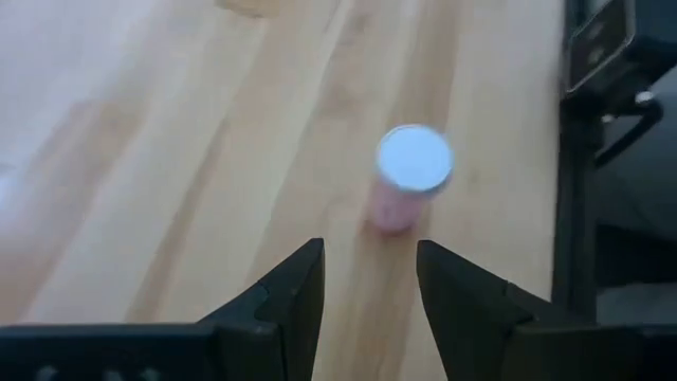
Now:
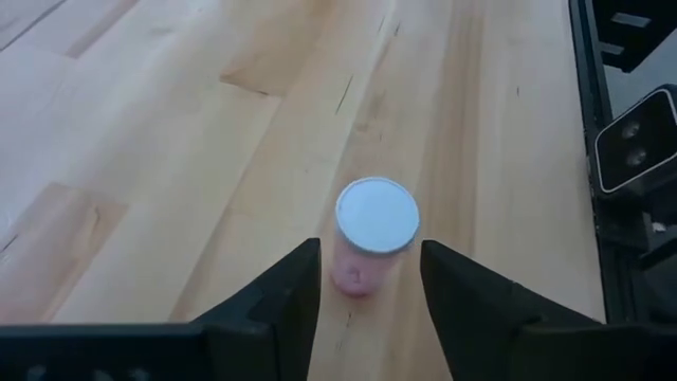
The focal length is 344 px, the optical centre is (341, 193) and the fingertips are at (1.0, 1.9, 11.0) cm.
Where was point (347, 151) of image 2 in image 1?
[331, 65]
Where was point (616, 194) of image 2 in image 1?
[577, 92]
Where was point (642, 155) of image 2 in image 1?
[600, 52]
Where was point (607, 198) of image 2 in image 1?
[570, 96]
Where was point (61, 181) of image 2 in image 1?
[84, 100]
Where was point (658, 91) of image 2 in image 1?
out of view
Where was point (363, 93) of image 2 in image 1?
[346, 16]
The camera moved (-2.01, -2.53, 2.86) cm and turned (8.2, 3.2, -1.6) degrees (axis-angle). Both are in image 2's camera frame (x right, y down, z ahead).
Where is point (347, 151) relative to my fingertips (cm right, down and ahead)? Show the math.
Match in image 1: (331, 65)
Lens distortion: small
Corrected for the turn = (331, 65) rotated by (-8.2, -3.2, 1.6) degrees = (315, 118)
Parallax in y = 118 − 151 = -33 px
Pixels from centre = 118 − 193 = -75 px
Depth = (focal length × move down − pixels from centre × move ahead) ÷ parallax = (344 × (-2.53) − (-75) × 2.86) ÷ (-33) = (-870.32 − (-214.5)) ÷ (-33) = -655.82 ÷ (-33) = 19.9 cm
Right of the camera = (x − centre x) × depth ÷ focal length = (347 − 341) × 19.9 ÷ 344 = 0.3 cm
Down from the camera = (y − centre y) × depth ÷ focal length = (151 − 193) × 19.9 ÷ 344 = -2.4 cm
Offset = (right, down, depth) − fingertips = (0.3, -2.4, 19.9) − (1.0, 1.9, 11.0) = (-0.7, -4.3, 8.9) cm
Between the fingers? no
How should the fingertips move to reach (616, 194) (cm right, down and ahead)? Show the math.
Match in image 1: (577, 92)
Lens distortion: small
Corrected for the turn = (577, 92) rotated by (-8.2, -3.2, 1.6) degrees = (545, 152)
Parallax in x = 545 − 616 = -71 px
Pixels from centre = 545 − 341 = 204 px
Depth = (focal length × move right − pixels from centre × move ahead) ÷ parallax = (344 × (-2.01) − 204 × 2.86) ÷ (-71) = (-691.44 − 583.44) ÷ (-71) = -1274.88 ÷ (-71) = 18.0 cm
Right of the camera ≈ 14.6 cm
Down from the camera ≈ 0.0 cm
Offset = (right, down, depth) − fingertips = (14.6, 0.0, 18.0) − (1.0, 1.9, 11.0) = (13.6, -1.9, 7.0) cm
Between the fingers? no
